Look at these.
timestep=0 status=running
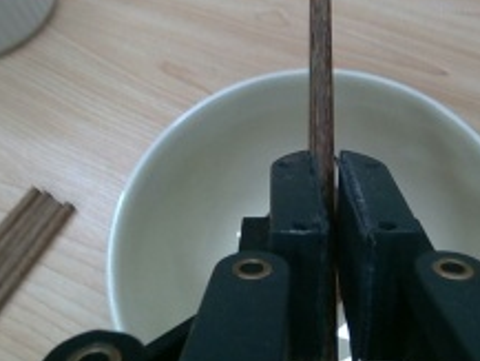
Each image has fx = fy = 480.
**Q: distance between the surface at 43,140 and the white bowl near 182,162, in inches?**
4.7

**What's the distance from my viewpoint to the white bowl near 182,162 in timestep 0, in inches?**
6.5

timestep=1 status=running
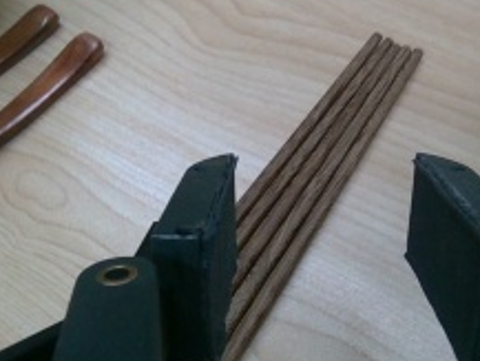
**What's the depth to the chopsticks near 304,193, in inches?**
6.9

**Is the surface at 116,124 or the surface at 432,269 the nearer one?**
surface at 432,269

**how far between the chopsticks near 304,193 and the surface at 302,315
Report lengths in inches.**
1.7

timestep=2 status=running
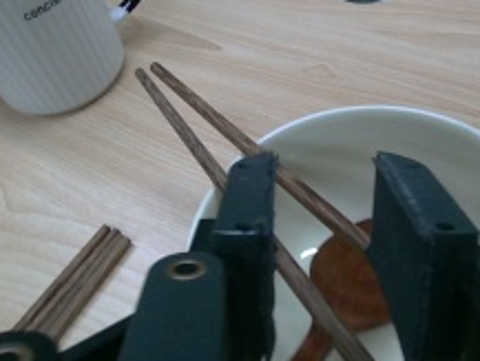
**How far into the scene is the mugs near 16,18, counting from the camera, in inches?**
10.1

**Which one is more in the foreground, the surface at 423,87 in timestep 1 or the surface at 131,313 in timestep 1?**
surface at 131,313 in timestep 1

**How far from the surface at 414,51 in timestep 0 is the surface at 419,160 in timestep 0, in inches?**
4.3

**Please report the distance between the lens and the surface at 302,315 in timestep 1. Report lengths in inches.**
6.3

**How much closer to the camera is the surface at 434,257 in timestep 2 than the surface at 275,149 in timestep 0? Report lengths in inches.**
4.4

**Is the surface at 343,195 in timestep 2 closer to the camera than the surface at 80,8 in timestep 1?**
yes

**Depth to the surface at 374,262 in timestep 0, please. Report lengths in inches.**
2.9

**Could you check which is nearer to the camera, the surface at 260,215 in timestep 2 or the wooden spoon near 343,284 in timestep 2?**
surface at 260,215 in timestep 2

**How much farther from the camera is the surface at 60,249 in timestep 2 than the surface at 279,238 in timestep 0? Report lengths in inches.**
7.1

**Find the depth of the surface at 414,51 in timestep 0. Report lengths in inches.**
9.8

